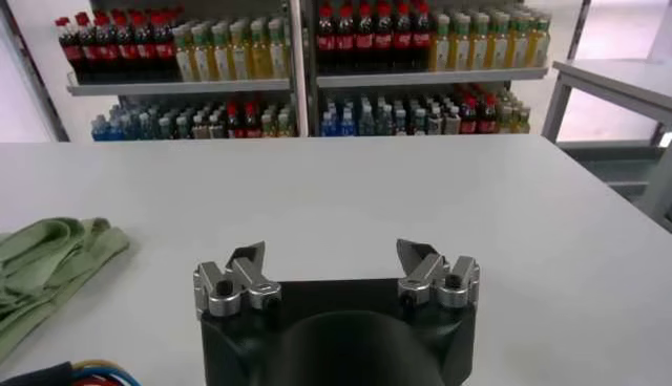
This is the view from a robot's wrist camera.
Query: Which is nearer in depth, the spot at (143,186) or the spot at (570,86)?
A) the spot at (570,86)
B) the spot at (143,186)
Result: B
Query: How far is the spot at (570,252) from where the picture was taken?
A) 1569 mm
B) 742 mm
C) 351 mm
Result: C
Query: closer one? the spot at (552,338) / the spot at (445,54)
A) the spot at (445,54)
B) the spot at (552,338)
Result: B
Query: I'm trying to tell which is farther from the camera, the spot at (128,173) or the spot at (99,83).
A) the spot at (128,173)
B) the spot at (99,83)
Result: B
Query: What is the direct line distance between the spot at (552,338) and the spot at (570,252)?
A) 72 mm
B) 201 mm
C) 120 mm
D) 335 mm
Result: C
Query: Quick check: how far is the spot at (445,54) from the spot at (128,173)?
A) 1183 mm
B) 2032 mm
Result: A
